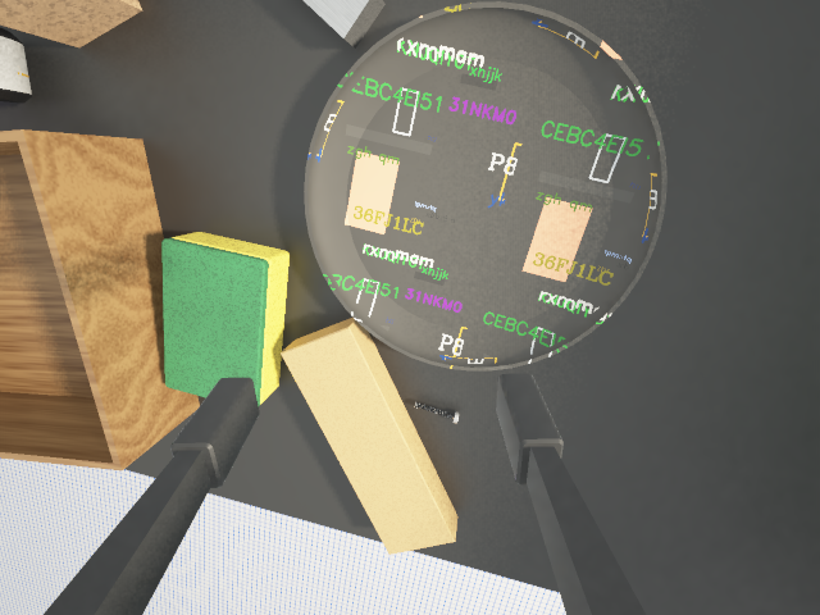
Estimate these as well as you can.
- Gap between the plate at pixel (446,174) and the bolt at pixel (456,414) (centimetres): 3.8
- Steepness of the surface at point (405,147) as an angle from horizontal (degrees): 0
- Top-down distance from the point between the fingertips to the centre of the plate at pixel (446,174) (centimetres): 3.0
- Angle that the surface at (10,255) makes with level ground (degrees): 0
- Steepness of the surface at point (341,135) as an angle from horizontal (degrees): 30
